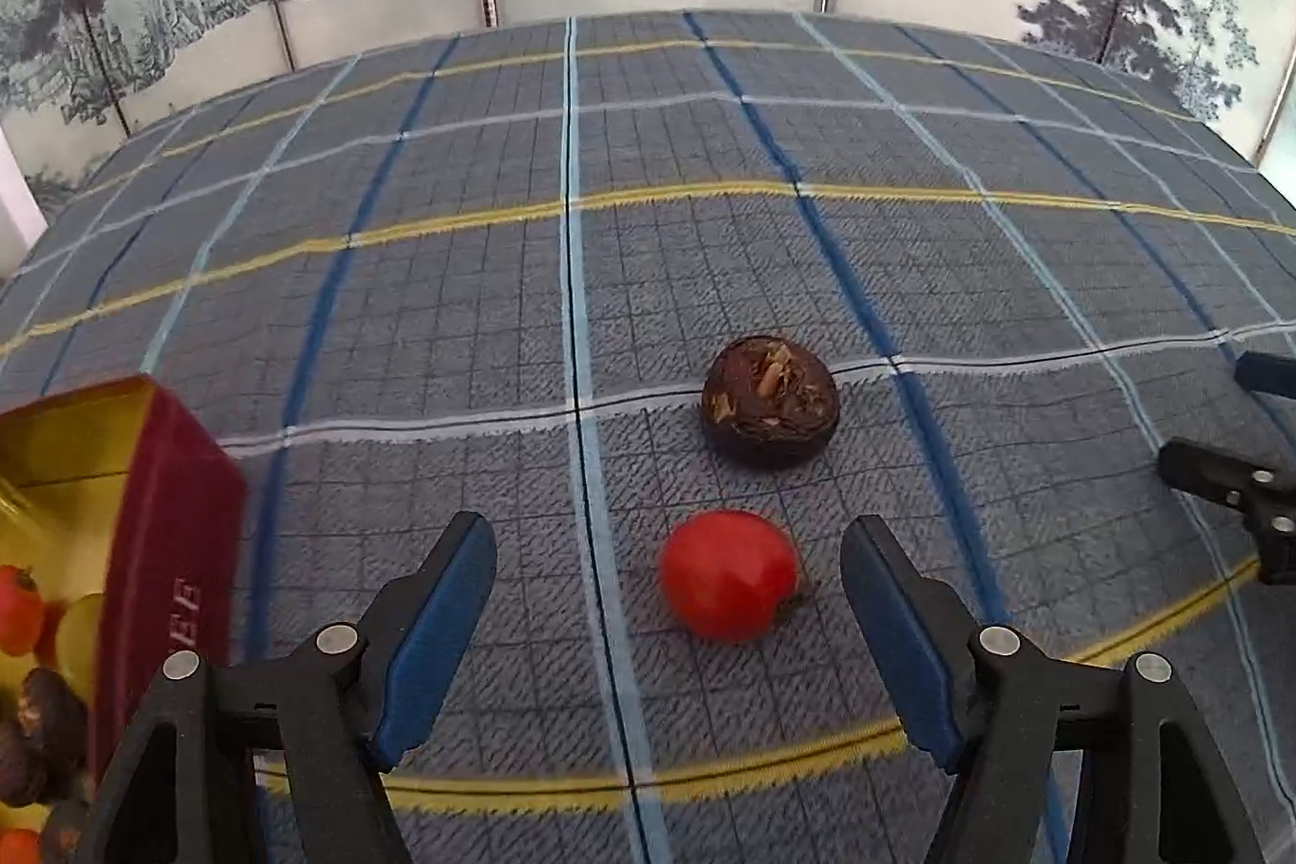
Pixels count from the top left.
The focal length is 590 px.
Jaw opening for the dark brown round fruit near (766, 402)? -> 3.9 cm
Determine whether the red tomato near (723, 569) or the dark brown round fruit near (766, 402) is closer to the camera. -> the red tomato
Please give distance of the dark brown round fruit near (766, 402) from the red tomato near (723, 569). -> 5.1 cm
